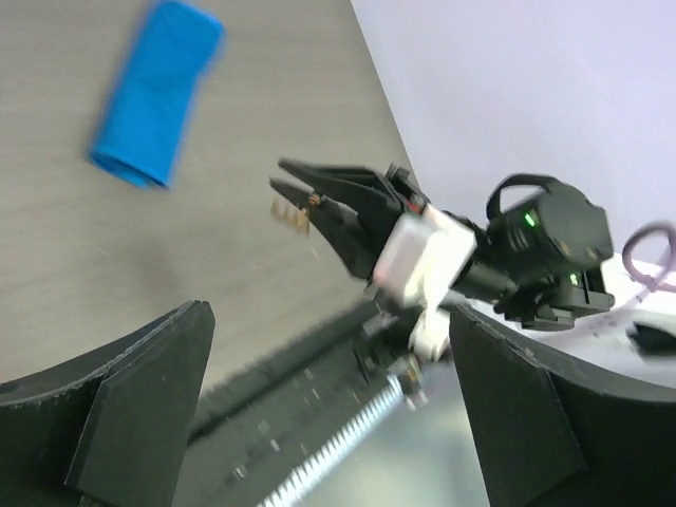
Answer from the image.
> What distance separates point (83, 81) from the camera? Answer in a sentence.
Point (83, 81) sits 431 mm from the camera.
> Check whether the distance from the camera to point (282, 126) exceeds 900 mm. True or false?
False.
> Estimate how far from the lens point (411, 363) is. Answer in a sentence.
Judging by eye, point (411, 363) is 676 mm from the camera.
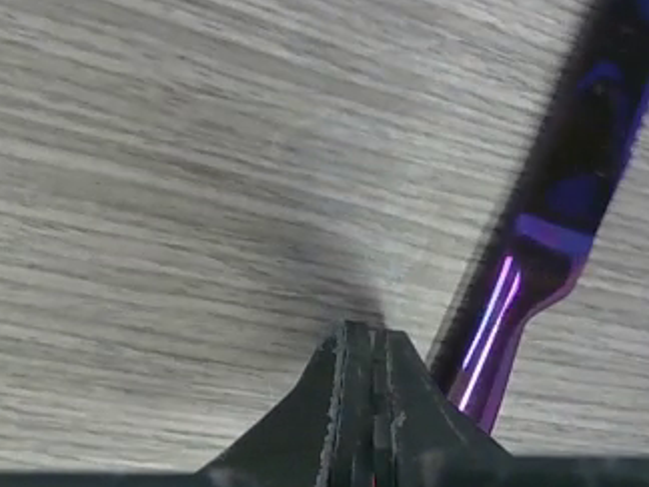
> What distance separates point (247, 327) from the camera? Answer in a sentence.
Point (247, 327) sits 147 mm from the camera.
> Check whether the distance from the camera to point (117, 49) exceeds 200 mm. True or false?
False.
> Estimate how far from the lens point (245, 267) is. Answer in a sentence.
Judging by eye, point (245, 267) is 143 mm from the camera.
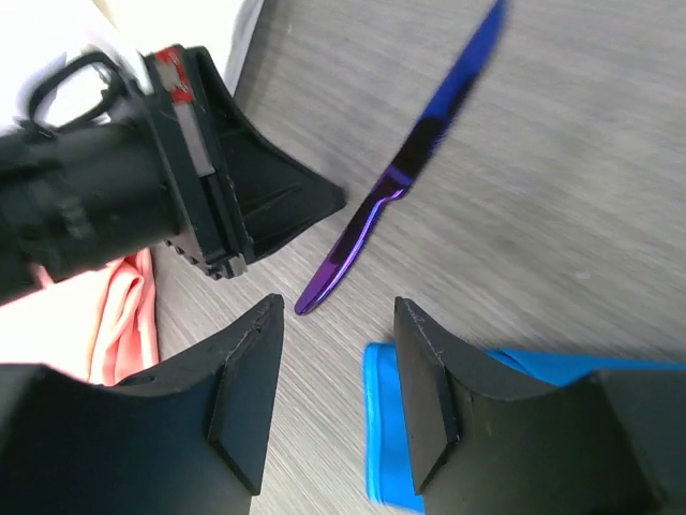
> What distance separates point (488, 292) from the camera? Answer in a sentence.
Point (488, 292) sits 215 mm from the camera.
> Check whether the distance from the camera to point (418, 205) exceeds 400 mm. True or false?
False.
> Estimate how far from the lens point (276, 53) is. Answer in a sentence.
Judging by eye, point (276, 53) is 299 mm from the camera.
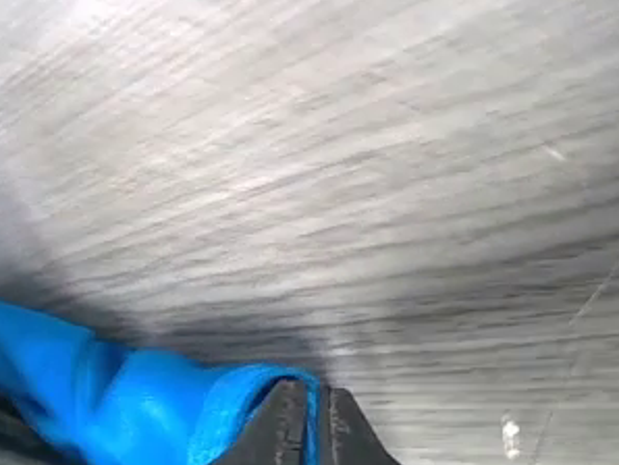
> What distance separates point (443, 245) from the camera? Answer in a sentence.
Point (443, 245) sits 139 mm from the camera.
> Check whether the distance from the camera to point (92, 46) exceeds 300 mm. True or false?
False.
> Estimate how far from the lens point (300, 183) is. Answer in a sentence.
Judging by eye, point (300, 183) is 156 mm from the camera.
